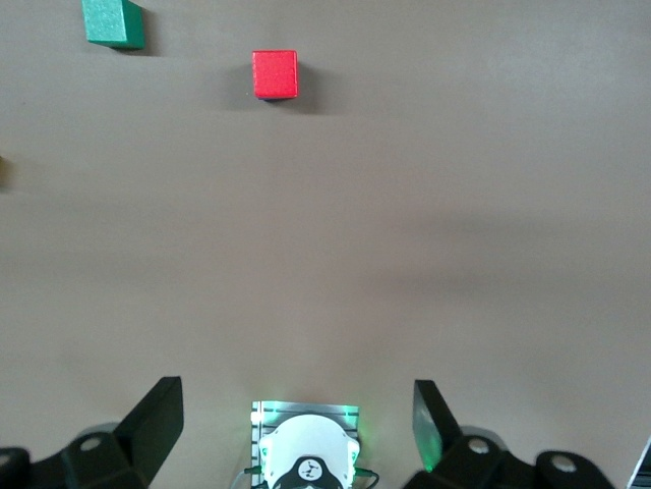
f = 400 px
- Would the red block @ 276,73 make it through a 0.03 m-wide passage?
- No
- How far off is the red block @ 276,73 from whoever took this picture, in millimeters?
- 459 mm
